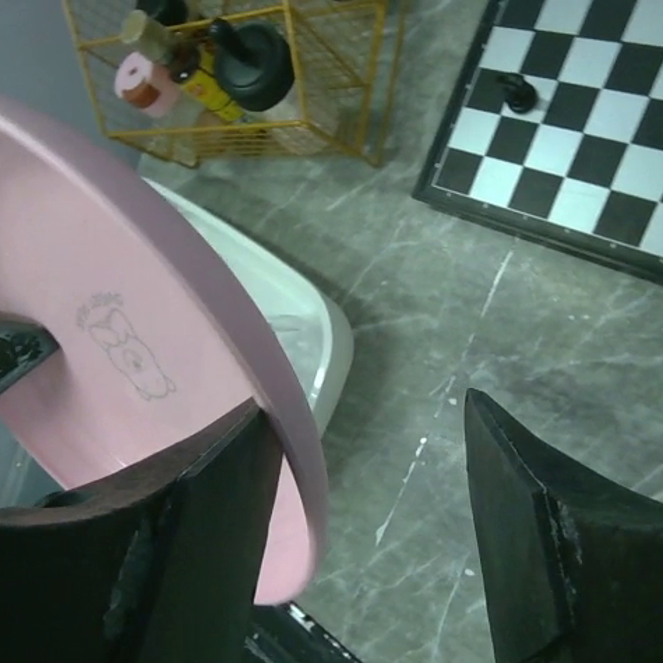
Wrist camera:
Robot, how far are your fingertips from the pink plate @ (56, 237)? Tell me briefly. 12.2 cm.
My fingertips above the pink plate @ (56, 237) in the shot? No.
